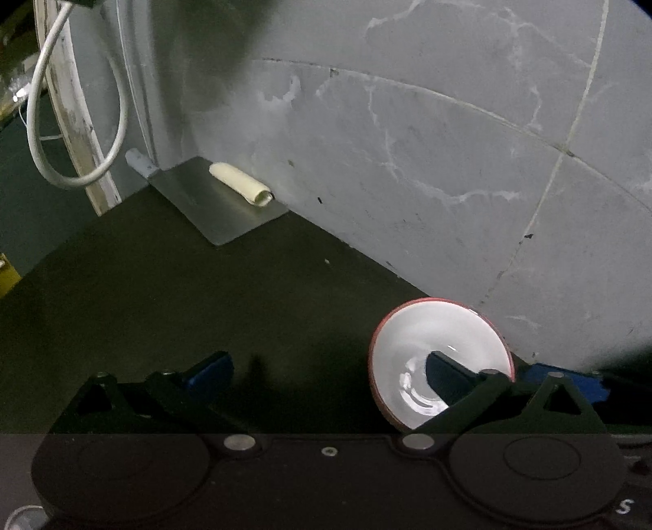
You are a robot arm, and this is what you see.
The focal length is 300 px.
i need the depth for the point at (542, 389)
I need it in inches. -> 3 inches.
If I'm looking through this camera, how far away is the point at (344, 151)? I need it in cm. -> 20 centimeters.
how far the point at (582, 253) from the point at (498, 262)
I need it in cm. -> 6 centimeters.
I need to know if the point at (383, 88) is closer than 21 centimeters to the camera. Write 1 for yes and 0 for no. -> 1
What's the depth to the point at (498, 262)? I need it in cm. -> 17 centimeters.
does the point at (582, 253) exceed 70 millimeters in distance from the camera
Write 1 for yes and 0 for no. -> 1
